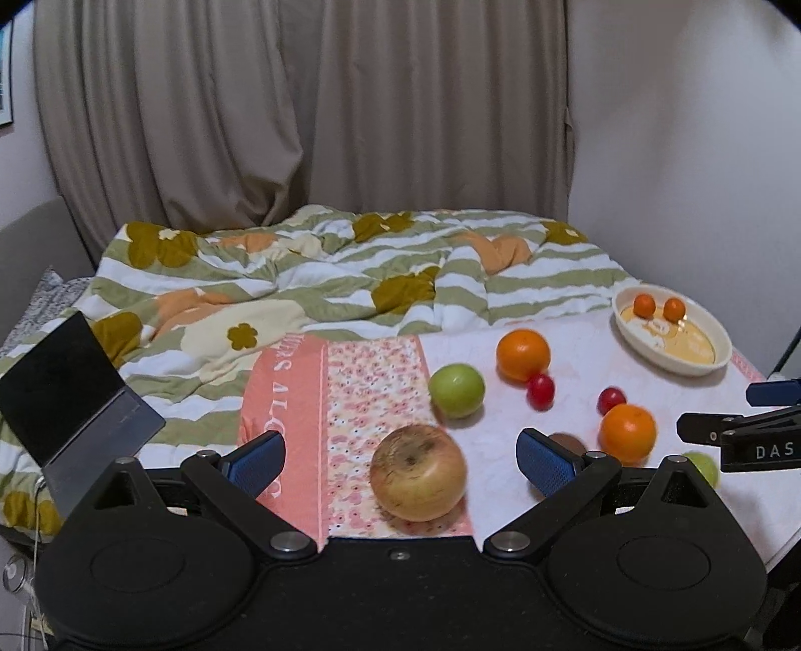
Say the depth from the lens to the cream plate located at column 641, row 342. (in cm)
Approximately 38 centimeters.
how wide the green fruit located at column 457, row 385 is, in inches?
I'd put it at 2 inches.
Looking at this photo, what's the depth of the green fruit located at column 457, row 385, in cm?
It's roughly 33 centimeters from the lens.
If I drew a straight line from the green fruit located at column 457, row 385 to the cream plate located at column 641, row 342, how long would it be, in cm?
That's roughly 25 centimeters.
